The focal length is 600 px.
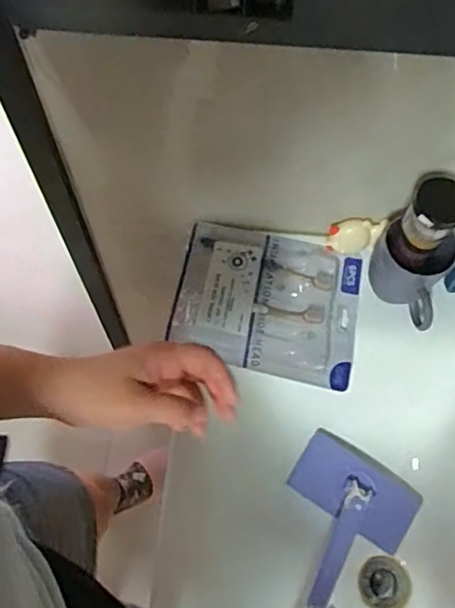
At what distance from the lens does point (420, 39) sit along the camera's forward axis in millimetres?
391

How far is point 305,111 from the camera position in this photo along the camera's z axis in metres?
0.659

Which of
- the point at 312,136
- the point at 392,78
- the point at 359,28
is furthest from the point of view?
the point at 312,136

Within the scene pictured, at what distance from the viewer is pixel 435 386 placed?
0.764 meters

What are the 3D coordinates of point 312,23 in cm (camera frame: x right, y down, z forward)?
(5.6, -18.2, 38.2)

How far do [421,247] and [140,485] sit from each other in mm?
937

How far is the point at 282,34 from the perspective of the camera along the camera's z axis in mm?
397

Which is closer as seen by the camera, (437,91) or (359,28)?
(359,28)

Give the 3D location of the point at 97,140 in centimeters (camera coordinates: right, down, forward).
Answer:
(-14.4, -18.2, 65.6)

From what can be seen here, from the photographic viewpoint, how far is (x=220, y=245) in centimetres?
74.4

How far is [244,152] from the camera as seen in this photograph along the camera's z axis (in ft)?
2.313

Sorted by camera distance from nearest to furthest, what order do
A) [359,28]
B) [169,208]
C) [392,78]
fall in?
[359,28], [392,78], [169,208]

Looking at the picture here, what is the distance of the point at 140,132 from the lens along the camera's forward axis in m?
0.667

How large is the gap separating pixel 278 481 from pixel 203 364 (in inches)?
15.50

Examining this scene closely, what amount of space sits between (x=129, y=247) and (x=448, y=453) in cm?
48.2

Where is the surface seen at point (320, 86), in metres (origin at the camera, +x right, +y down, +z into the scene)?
(0.100, -0.234, 0.634)

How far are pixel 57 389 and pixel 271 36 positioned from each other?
0.283m

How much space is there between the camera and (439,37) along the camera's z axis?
38.7 cm

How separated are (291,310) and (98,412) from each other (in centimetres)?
36.8

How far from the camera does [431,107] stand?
2.079 feet

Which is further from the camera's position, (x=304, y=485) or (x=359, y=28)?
(x=304, y=485)

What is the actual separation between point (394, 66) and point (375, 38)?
0.234 m

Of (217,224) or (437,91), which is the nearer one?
(437,91)
